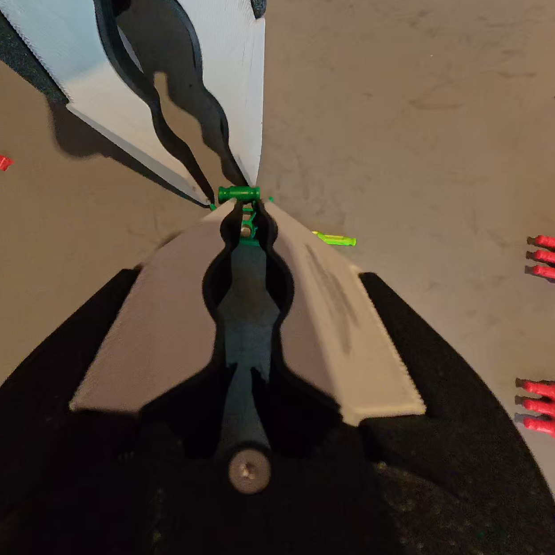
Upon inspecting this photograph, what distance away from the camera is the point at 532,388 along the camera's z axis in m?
0.15

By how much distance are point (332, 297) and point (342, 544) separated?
0.05 meters

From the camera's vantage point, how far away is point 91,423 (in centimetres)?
6.2

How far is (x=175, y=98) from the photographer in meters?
0.17

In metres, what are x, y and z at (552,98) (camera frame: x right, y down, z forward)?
(0.127, -0.085, 0.169)

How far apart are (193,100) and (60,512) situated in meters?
0.17

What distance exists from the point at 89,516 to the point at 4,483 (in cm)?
1.7

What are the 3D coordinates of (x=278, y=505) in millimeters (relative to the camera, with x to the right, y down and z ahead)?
(0, 30, 52)

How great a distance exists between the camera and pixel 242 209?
14.6cm

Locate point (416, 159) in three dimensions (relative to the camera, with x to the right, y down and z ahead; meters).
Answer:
(0.062, -0.055, 0.164)

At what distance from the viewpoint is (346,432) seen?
64 mm

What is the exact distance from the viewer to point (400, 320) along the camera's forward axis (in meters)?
0.09

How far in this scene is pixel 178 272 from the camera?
0.309ft

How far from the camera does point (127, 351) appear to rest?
7.3cm

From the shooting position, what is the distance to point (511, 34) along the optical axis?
6.83 inches
